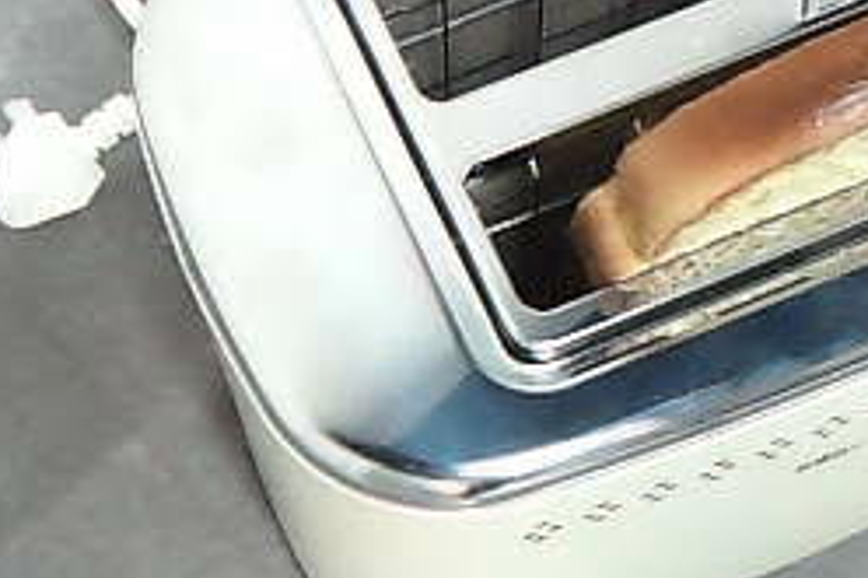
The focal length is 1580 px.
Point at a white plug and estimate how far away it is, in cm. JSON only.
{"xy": [43, 159], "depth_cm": 52.2}
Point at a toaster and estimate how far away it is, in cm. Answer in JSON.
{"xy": [519, 457], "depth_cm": 30.5}
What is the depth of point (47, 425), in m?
0.512
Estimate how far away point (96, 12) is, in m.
0.564
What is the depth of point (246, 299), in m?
0.317
